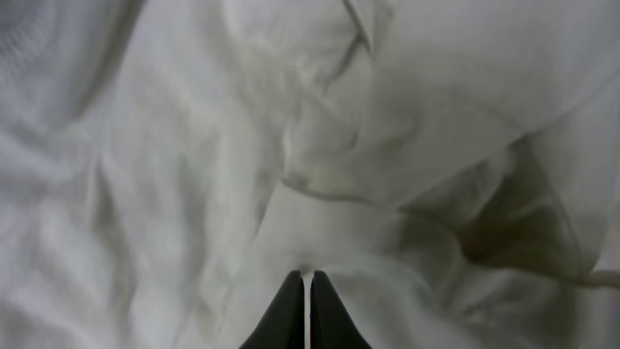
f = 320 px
6 centimetres forward along the gripper axis — would that still leave it short of the white cloth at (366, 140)? Return a boolean. -> false
Find the gripper displacement, left-right and up-down in the camera view, that aligns it with the white cloth. Roughly is fine. -> right by 2 centimetres, up by 3 centimetres
